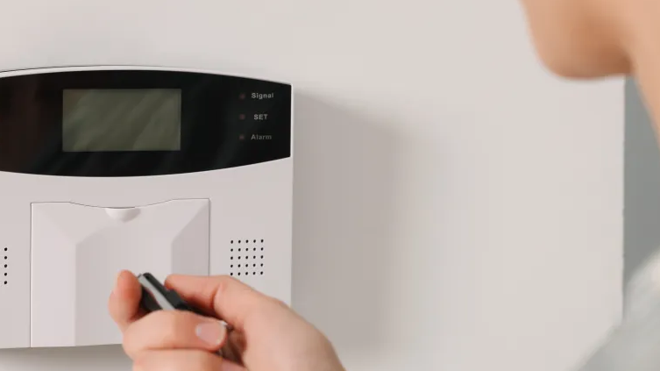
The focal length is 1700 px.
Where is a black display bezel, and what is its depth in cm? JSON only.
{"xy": [38, 123], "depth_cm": 80.8}
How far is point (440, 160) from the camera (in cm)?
90.0
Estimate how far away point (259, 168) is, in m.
0.847
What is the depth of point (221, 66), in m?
0.854
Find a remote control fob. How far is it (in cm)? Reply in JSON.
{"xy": [175, 303], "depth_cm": 68.3}
